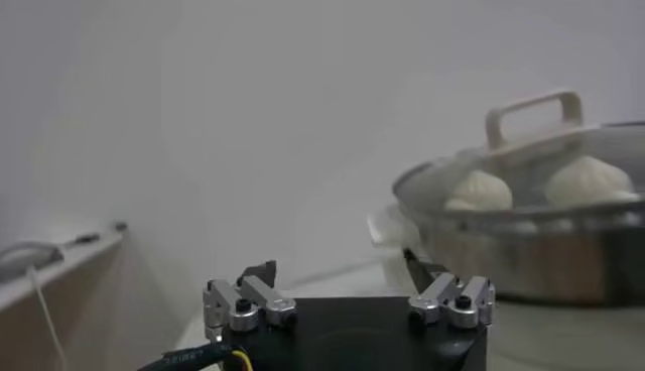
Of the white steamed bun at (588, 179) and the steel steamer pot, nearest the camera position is the steel steamer pot.
